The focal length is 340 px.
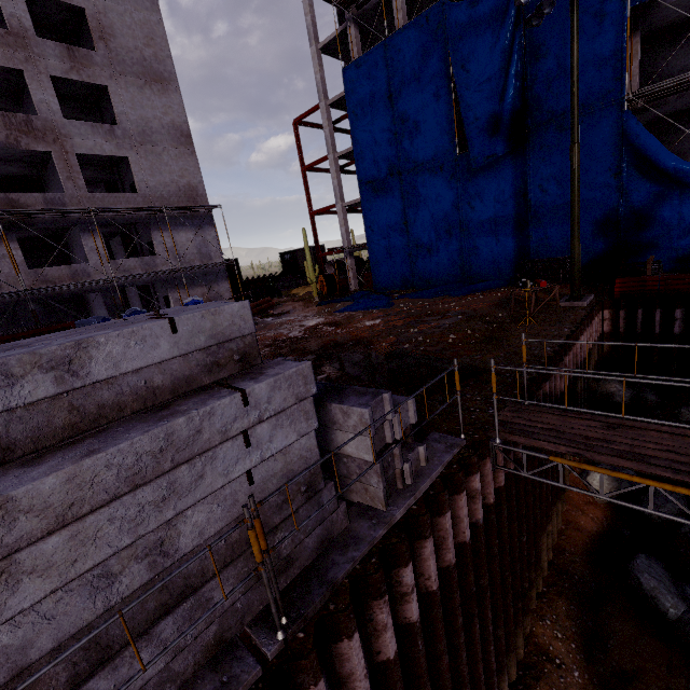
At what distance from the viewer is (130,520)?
102 inches

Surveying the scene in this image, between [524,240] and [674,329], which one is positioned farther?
[524,240]

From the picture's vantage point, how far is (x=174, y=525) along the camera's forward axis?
2.83 m

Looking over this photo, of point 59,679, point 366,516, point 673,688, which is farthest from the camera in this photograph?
point 673,688

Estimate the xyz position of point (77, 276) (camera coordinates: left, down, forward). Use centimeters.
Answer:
(1603, -410, 2064)

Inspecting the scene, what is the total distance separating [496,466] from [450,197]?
20.4 metres

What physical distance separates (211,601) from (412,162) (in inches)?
998

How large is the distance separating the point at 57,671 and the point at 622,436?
268 inches

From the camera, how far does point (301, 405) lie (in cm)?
372

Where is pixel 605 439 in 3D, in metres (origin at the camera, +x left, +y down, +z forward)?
(-3.90, 1.41, 5.17)

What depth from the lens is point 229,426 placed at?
10.4 feet

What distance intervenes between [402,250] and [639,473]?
19.0 metres

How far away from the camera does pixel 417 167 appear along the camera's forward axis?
75.3 feet

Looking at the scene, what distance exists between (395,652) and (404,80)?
27.2m

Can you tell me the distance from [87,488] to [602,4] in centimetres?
2424

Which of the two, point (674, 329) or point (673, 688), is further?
point (674, 329)

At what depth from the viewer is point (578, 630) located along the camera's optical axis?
813 cm

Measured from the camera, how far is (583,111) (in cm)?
1658

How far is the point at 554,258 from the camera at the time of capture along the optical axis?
18.5m

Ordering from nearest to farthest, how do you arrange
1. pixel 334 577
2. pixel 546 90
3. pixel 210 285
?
pixel 334 577
pixel 546 90
pixel 210 285

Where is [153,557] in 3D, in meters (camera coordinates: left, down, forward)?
(1.51, 1.68, 2.73)

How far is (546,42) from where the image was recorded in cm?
1677

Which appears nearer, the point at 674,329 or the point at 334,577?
the point at 334,577
